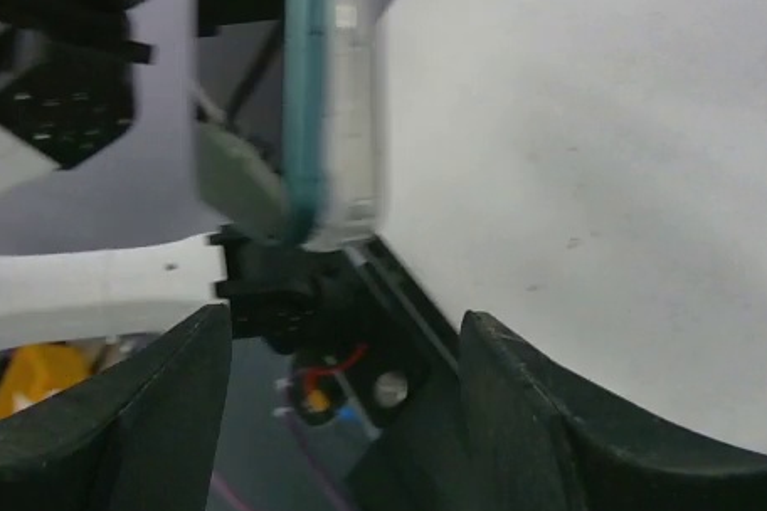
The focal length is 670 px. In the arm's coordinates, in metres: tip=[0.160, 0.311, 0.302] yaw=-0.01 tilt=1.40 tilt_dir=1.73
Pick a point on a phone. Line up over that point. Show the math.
Phone: at (291, 172)
Spot straight below the gripper: (764, 457)
Gap right in the picture ≈ 0.015 m (measured parallel to the ground, though from here the point appears left of the landing spot)
Gap up in the picture ≈ 0.019 m
Picture right, in the arm's axes = (cos(yaw), sin(yaw)) = (cos(-0.01), sin(-0.01)) = (1.000, -0.010)
Picture up, in the arm's axes = (-sin(yaw), cos(yaw)) = (0.010, 1.000)
Move = gap right × picture right + gap up × picture up = 0.015 × (1.000, -0.010) + 0.019 × (0.010, 1.000) = (0.015, 0.019) m
Goal = tip + move = (0.160, 0.311) + (0.015, 0.019) = (0.175, 0.330) m
Distance to move = √(0.015² + 0.019²) = 0.024 m
Lined up already (within 0.02 m)? 0.024 ≥ 0.02, so no
